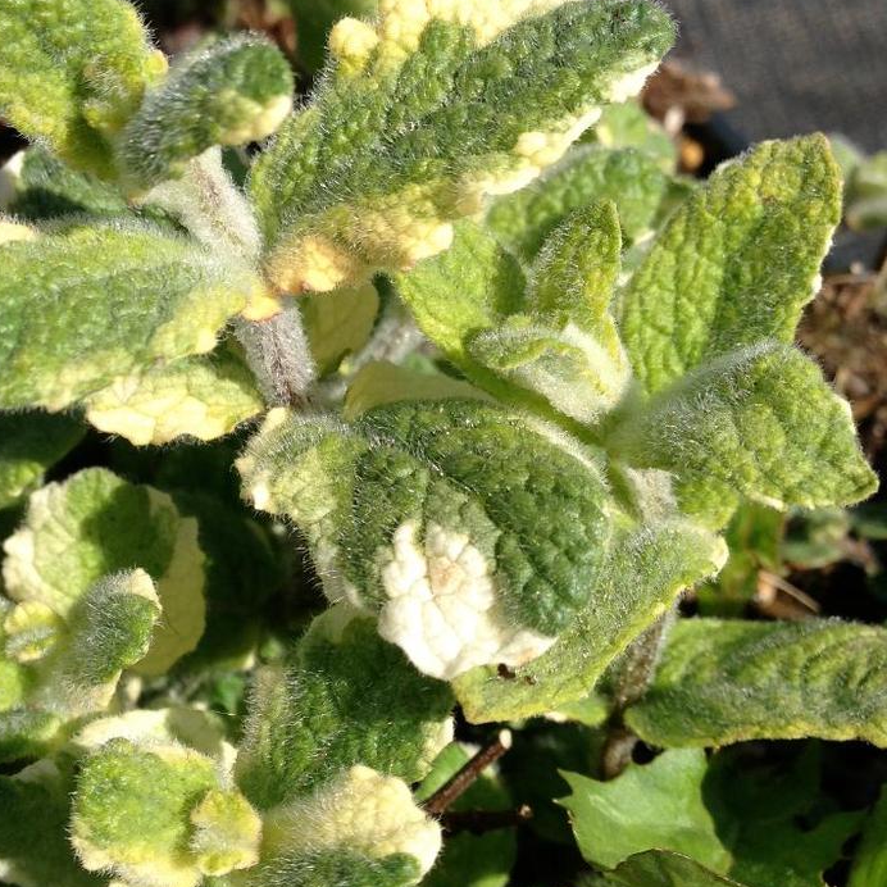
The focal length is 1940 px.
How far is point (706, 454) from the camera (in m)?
0.191
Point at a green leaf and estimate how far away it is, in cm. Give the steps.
Position in the image: (439, 119)
Opposite edges: (265, 235), (642, 0)
Span in the image = sqrt((642 - 265)^2 + (235 - 0)^2) = 444 px
True span: about 4.3 cm
Distance = focal length * true span / span in the image = 1940 * 4.3 / 444 = 18.8 cm
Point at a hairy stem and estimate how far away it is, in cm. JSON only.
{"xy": [280, 356], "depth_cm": 21.3}
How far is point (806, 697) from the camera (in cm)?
21.3
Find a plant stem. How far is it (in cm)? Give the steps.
Position in the image: (632, 692)
Opposite edges: (605, 778), (667, 612)
Span in the image = sqrt((667 - 605)^2 + (778 - 612)^2) = 177 px
True span: about 2.1 cm
Distance = focal length * true span / span in the image = 1940 * 2.1 / 177 = 23.0 cm
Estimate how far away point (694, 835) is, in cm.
22.8
